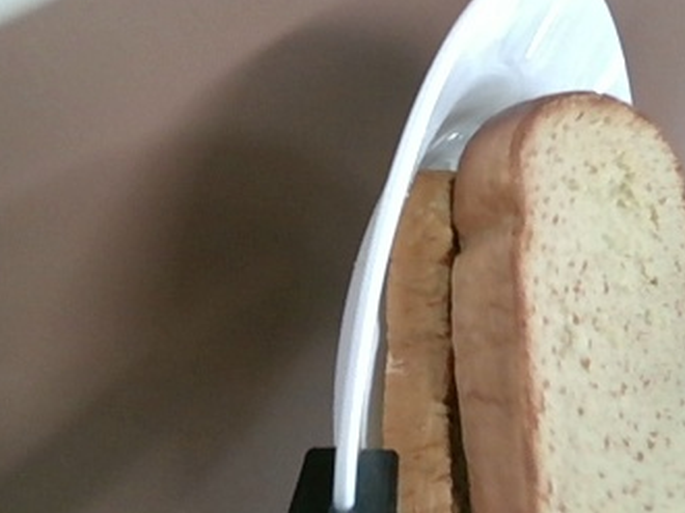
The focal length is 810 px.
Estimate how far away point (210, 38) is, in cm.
23.3
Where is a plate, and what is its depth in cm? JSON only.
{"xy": [538, 36], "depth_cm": 22.2}
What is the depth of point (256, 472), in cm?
25.5
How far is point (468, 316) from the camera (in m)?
0.179
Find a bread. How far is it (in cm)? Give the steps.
Position in the image: (418, 389)
Endpoints: (387, 354), (452, 351)
Span in pixels = √((452 - 387)² + (354 - 351)²) = 65 px
Actual span ≈ 1.5 cm
Distance from the camera = focal length · actual span / span in pixels = 810 · 1.5 / 65 = 18.7 cm
